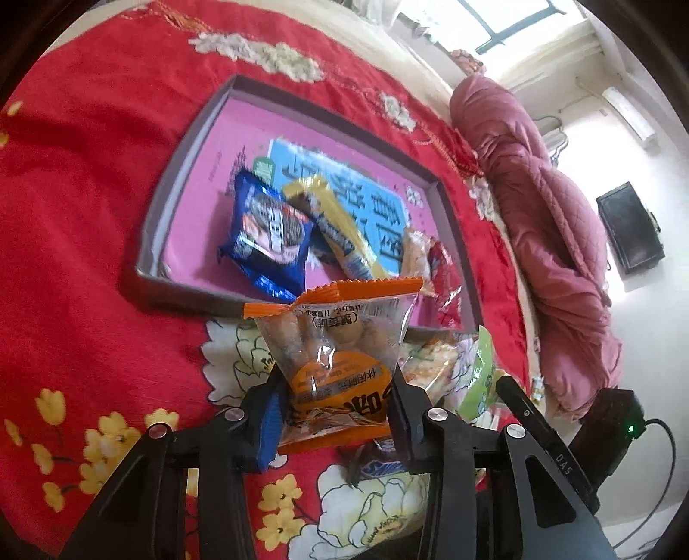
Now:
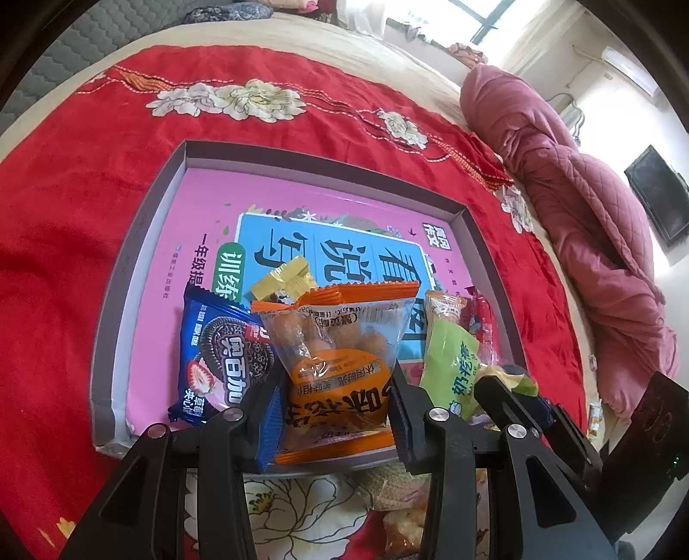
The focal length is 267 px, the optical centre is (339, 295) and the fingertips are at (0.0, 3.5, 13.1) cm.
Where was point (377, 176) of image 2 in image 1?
[376, 139]
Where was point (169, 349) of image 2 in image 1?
[211, 216]
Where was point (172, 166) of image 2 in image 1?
[221, 92]
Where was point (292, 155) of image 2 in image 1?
[317, 108]
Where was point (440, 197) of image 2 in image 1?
[420, 168]
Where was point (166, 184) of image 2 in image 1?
[216, 103]
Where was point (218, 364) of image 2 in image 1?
[264, 222]
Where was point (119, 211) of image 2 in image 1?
[172, 111]
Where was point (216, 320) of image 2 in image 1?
[262, 195]
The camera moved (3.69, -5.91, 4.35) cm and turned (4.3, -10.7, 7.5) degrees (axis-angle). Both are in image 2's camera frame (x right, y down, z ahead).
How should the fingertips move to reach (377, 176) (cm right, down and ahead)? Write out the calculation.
Match in image 1: (376, 139)
Lens distortion: large, but it has little effect on this depth
With the camera's turn undone = (376, 139) rotated by (-4.3, 10.7, -7.5) degrees = (406, 153)
Disparity in x = 406 - 377 = 29 px
Pixels from centre = 406 - 339 = 67 px
Depth = (focal length · move right - pixels from centre · move ahead) / disparity = (267 · 3.69 - 67 · 4.35) / 29 = (985.23 - 291.45) / 29 = 693.78 / 29 = 23.9 cm
Right of the camera ≈ 3.7 cm
Down from the camera ≈ -11.5 cm
Offset = (right, down, depth) - fingertips = (3.7, -11.5, 23.9) - (0.0, 3.5, 13.1) = (3.7, -15.0, 10.8) cm
Would closing now pinch that exact spot? no
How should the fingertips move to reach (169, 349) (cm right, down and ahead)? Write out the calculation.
Match in image 1: (211, 216)
Lens distortion: too large to triangulate
Depth ≈ 12.5 cm
Right of the camera ≈ -9.5 cm
Down from the camera ≈ 3.0 cm
Offset = (right, down, depth) - fingertips = (-9.5, 3.0, 12.5) - (0.0, 3.5, 13.1) = (-9.5, -0.5, -0.6) cm
Would closing now pinch that exact spot? no
